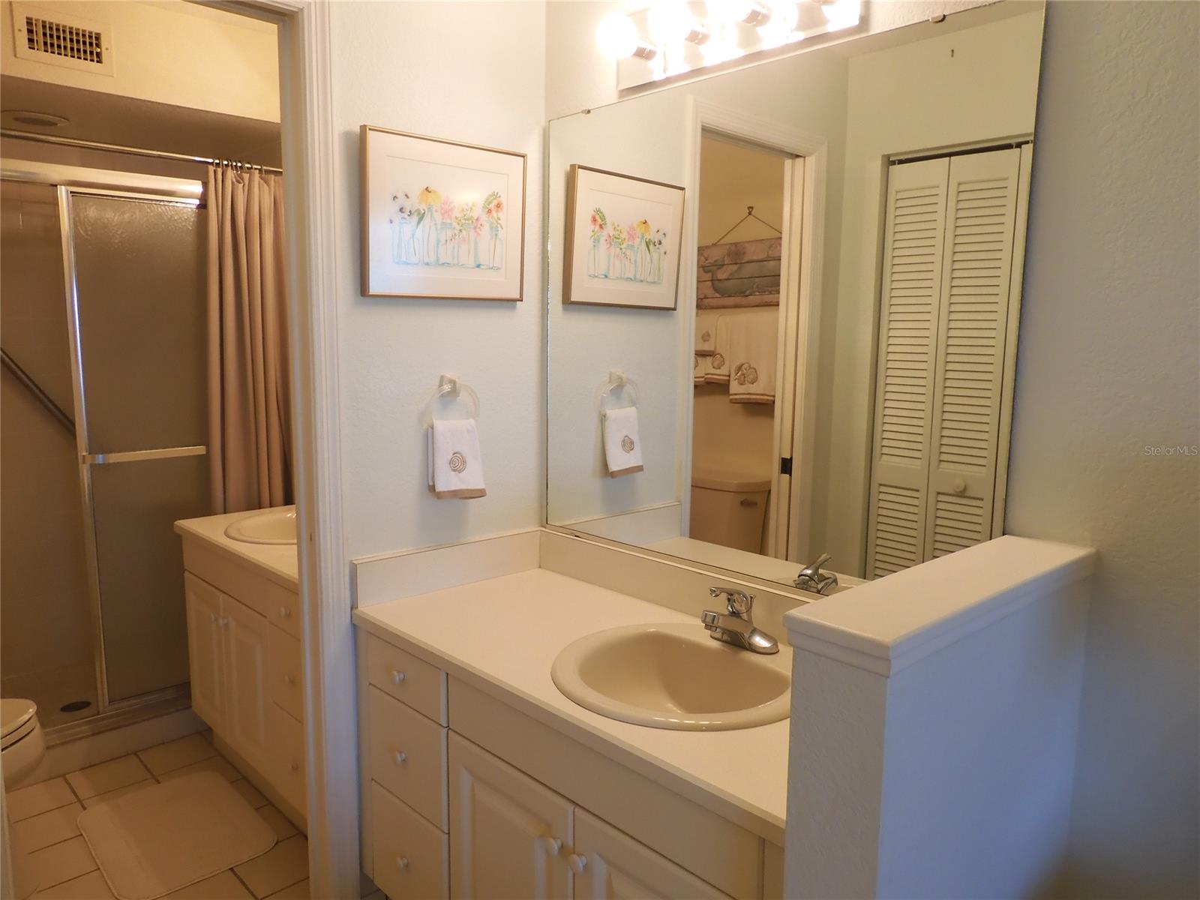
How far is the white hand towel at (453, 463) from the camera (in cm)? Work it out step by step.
Edge pixels: (456, 419), (456, 498)
Physical size: about 19.1 cm
Size in pixels = 498 - 419 = 79 px
Focal length: about 830 px
Depth = focal length * physical size / size in pixels = 830 * 19.1 / 79 = 200.7 cm
